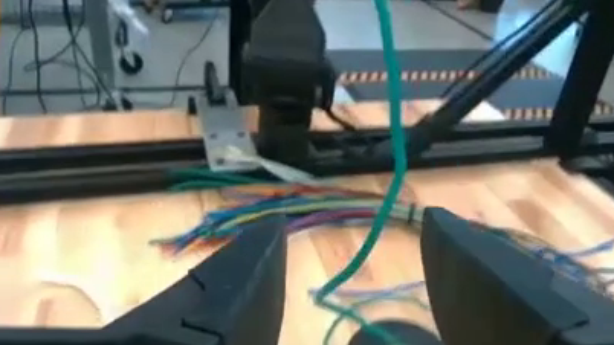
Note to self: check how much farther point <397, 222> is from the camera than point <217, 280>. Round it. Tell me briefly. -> Close to 0.41 m.
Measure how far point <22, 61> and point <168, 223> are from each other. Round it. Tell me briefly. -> Roughly 2.40 m.
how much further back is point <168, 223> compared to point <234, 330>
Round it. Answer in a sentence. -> It's 0.39 m farther away.
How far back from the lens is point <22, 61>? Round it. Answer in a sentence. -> Its depth is about 2.40 m.
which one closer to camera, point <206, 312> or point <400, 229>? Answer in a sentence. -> Point <206, 312> is closer.
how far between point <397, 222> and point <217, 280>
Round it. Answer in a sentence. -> It comes to 0.42 m.
